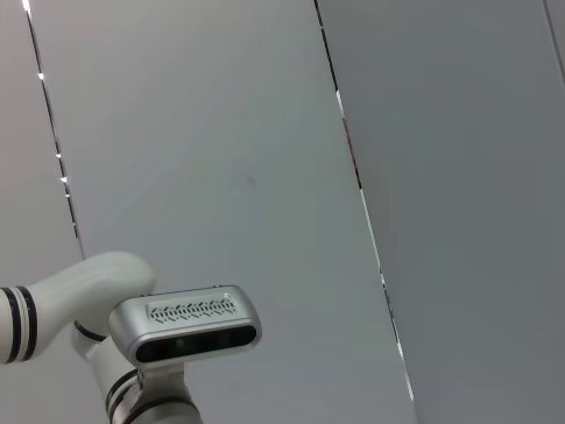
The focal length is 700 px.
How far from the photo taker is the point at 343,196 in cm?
102.8

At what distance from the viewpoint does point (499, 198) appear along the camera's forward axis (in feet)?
2.613

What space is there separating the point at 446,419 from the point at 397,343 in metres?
0.128

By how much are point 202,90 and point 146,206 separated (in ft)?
0.585

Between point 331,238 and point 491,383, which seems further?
point 331,238

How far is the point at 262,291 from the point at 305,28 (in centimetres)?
39.4

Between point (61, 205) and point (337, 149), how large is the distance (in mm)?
390

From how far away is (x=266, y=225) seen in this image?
0.980m

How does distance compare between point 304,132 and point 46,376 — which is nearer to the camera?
point 46,376

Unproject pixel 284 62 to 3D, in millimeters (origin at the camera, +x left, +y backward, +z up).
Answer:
(-4, -1024, 217)

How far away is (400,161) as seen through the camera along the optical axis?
953 mm

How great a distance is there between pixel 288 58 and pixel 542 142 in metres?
0.426

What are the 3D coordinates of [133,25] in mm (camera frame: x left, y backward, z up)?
(195, -948, 246)

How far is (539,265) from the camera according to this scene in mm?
759

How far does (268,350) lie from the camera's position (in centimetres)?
96.1

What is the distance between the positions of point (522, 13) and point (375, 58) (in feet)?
0.882

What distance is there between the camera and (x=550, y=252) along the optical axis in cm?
74.3

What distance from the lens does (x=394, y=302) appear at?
102.5 centimetres

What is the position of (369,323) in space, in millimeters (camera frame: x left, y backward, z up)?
(-127, -1017, -162)

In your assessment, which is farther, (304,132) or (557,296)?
(304,132)

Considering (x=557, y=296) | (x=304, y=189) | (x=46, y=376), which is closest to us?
(x=557, y=296)

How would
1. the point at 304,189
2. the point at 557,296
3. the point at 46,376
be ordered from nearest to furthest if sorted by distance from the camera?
the point at 557,296 < the point at 46,376 < the point at 304,189

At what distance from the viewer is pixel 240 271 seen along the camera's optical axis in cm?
96.0
